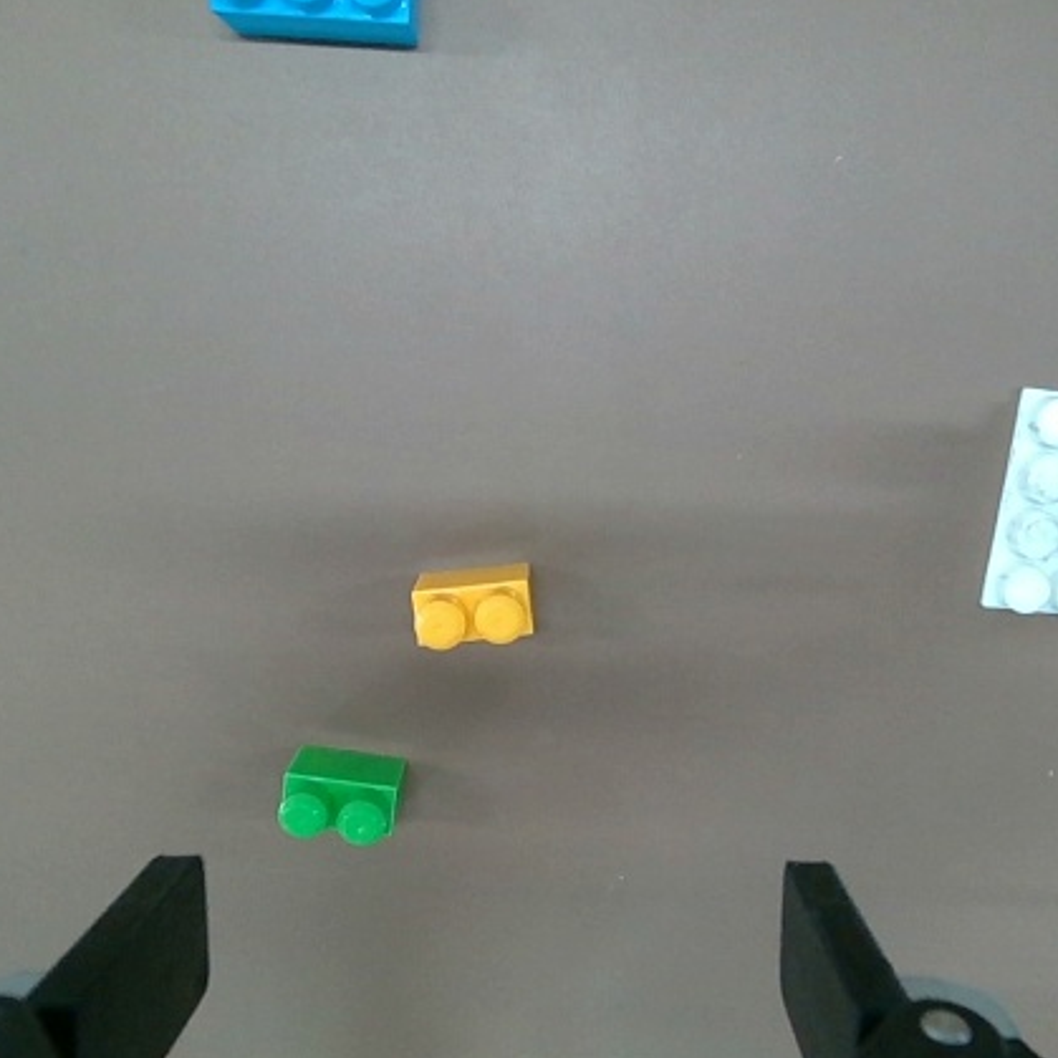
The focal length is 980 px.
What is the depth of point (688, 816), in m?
0.585
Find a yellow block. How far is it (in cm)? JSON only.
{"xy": [460, 604], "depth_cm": 50.8}
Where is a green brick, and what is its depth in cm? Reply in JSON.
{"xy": [347, 791], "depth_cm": 53.2}
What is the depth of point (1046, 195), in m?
0.521
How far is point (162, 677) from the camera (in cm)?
55.9
